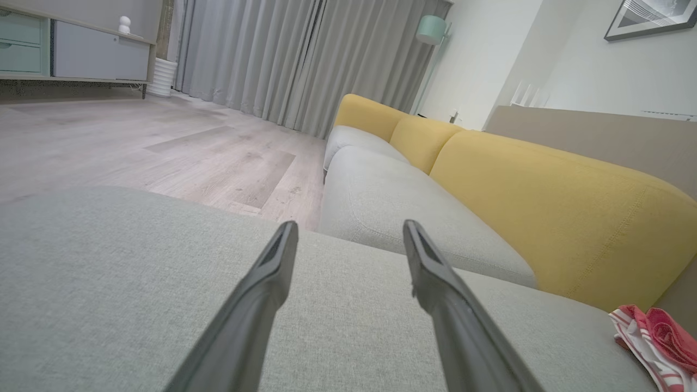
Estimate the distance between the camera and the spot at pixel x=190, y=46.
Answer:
3.1 meters
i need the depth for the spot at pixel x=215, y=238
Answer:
0.3 meters
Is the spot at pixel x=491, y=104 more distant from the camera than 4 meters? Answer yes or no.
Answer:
no
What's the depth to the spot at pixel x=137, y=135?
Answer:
1.5 meters
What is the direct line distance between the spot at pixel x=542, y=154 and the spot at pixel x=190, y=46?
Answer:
3.8 meters
